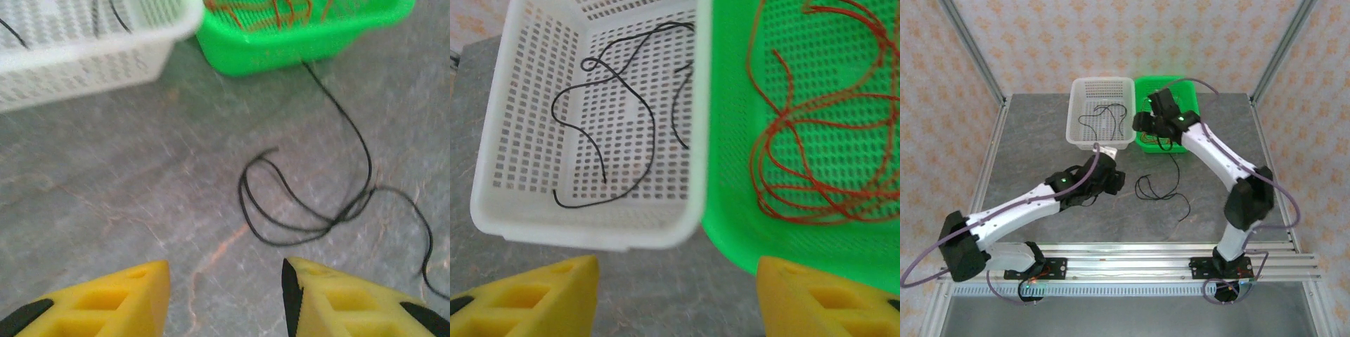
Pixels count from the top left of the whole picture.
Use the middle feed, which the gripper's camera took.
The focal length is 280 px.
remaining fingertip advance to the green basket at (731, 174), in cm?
14.6 cm or so.
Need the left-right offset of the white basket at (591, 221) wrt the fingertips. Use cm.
For the white basket at (591, 221): 8.5 cm to the left.
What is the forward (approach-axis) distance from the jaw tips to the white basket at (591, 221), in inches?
Something like 5.8 in.
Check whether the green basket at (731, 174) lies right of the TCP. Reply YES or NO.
YES.
